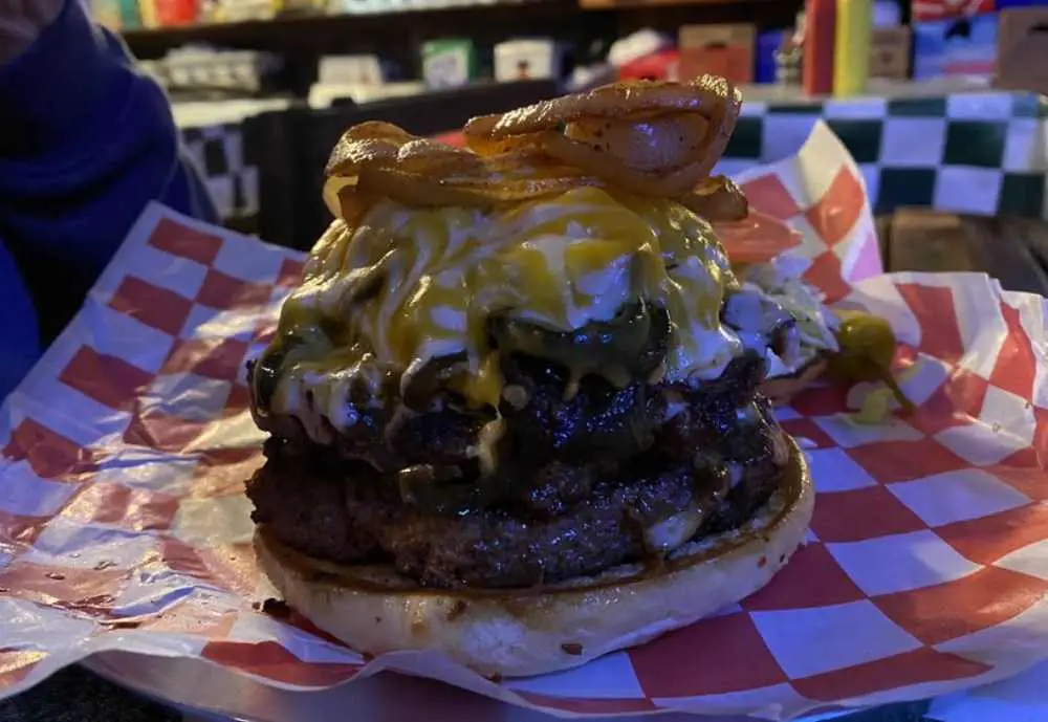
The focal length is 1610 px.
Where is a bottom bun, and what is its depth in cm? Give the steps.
Position in the image: (544, 610)
Edge pixels: (297, 610), (800, 543)
Size in pixels = sqrt((800 - 297)^2 + (610 - 543)^2) = 507 px
Real size: about 10.3 cm
Distance = focal length * real size / size in pixels = 1610 * 10.3 / 507 = 32.7 cm
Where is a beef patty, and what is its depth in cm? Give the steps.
Position in the image: (537, 479)
Edge pixels: (256, 512), (784, 445)
Size in pixels = sqrt((784 - 256)^2 + (512 - 445)^2) = 532 px
Real size: about 11.0 cm
Distance = focal length * real size / size in pixels = 1610 * 11.0 / 532 = 33.3 cm
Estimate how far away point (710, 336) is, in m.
0.34
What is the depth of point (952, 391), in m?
0.46
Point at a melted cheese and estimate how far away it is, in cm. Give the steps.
Position in the image: (486, 275)
Edge pixels: (281, 321), (725, 258)
Size in pixels = sqrt((725 - 281)^2 + (321 - 258)^2) = 448 px
Real size: about 9.4 cm
Distance = focal length * real size / size in pixels = 1610 * 9.4 / 448 = 33.8 cm
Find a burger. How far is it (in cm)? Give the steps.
Position in the image: (528, 391)
Edge pixels: (419, 647), (658, 85)
Size in pixels = sqrt((658 - 419)^2 + (647 - 85)^2) = 611 px
Real size: about 12.7 cm
Distance = focal length * real size / size in pixels = 1610 * 12.7 / 611 = 33.5 cm
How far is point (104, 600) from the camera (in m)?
0.36
